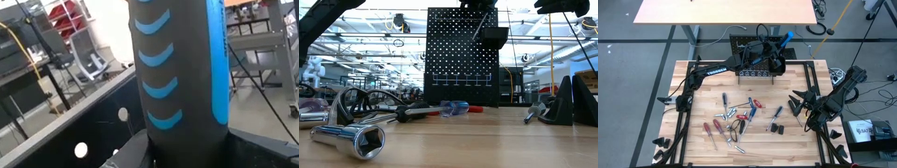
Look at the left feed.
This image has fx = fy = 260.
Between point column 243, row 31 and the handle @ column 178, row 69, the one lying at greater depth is point column 243, row 31.
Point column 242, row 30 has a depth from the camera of 223 centimeters.
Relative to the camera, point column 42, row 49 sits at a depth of 255 centimeters.
